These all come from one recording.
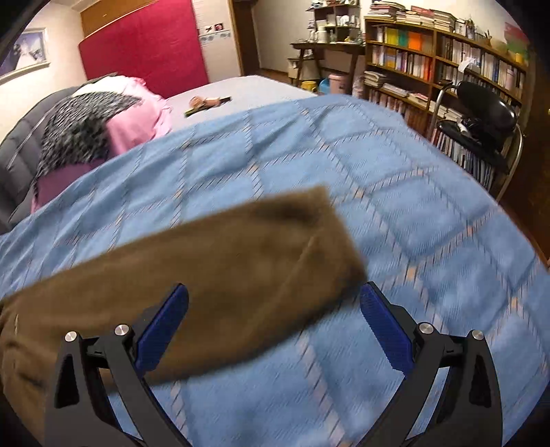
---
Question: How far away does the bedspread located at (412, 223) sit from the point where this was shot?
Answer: 21.7 cm

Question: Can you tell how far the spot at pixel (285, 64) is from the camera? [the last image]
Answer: 332.9 cm

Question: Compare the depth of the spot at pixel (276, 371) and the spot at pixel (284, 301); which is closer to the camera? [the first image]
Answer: the spot at pixel (276, 371)

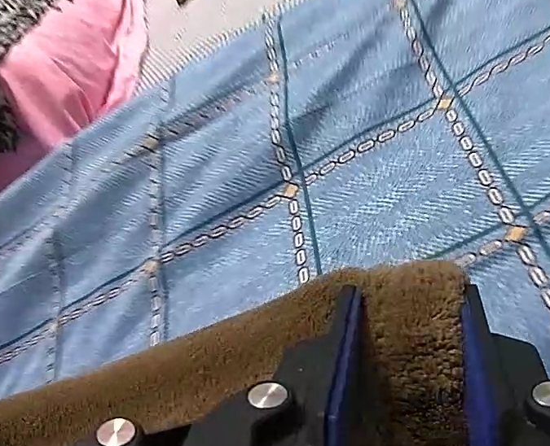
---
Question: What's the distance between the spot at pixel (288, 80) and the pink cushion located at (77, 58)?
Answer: 81.0 cm

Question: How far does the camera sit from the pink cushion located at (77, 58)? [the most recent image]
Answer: 103.7 cm

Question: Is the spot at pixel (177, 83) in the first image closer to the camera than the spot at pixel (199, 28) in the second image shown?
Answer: no

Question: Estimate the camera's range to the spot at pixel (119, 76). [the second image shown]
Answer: 115.5 cm

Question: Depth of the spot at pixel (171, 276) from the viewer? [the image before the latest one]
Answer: 21.2 cm

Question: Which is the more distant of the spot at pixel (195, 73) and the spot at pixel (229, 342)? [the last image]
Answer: the spot at pixel (195, 73)

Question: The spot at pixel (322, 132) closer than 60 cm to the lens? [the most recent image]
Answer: yes

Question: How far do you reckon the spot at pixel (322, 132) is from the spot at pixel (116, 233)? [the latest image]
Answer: 20.7 cm

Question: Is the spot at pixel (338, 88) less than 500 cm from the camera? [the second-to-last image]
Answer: yes

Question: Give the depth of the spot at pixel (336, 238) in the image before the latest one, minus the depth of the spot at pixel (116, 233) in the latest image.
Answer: -24.7 cm

